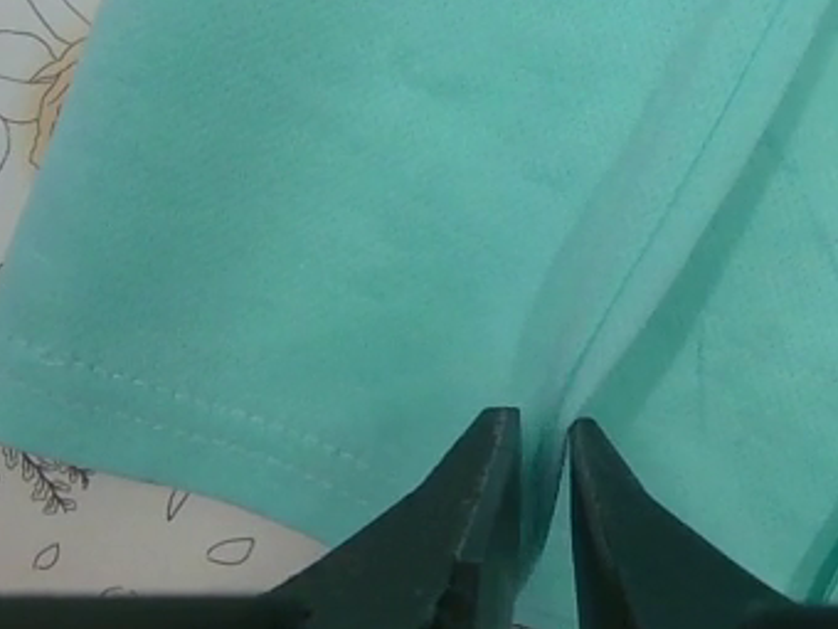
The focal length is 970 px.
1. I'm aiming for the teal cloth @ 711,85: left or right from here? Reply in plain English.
Aligning the TCP with the teal cloth @ 711,85 requires a shift to the right.
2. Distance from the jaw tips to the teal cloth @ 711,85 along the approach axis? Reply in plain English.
To be level with the teal cloth @ 711,85, the gripper must still advance 54 millimeters.
